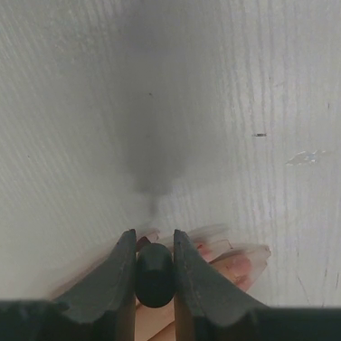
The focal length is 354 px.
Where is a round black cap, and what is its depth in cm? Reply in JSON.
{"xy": [154, 274], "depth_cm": 11.8}
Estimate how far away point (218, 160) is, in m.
0.152
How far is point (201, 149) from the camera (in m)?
0.149
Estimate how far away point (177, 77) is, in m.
0.131
